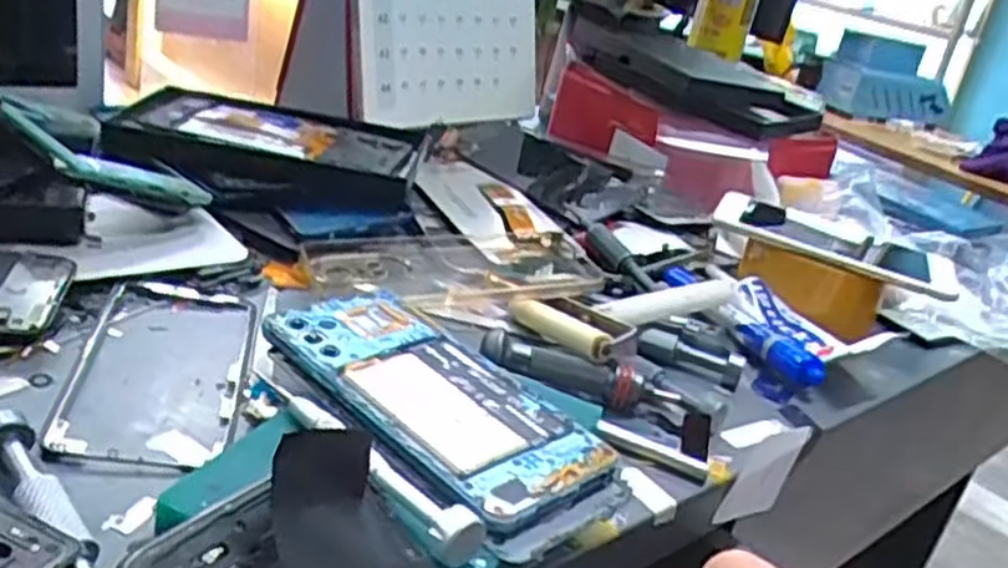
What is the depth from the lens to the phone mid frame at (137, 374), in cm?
39.2
